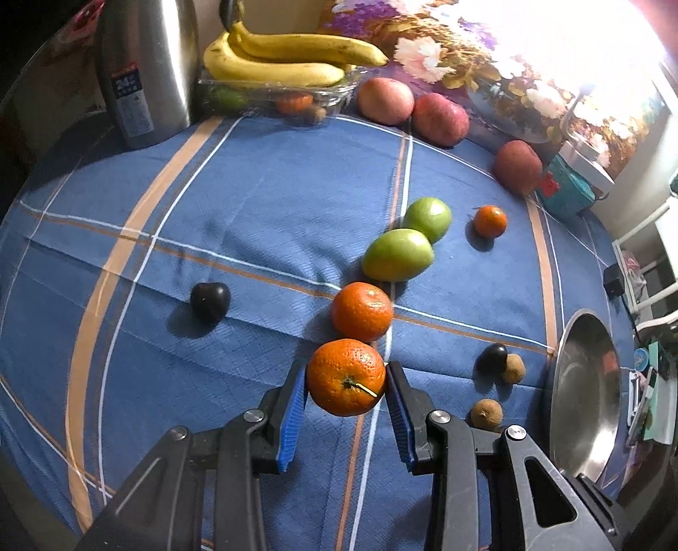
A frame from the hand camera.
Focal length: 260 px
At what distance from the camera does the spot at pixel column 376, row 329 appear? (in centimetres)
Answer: ~15 centimetres
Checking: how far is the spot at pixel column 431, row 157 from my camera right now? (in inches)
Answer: ~10 inches
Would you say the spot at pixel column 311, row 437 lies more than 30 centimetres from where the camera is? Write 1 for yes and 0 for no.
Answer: 0
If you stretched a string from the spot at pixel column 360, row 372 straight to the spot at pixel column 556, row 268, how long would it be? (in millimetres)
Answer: ~325 millimetres
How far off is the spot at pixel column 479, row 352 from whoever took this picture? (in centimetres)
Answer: ~19 centimetres
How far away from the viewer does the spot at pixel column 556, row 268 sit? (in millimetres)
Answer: ~258 millimetres
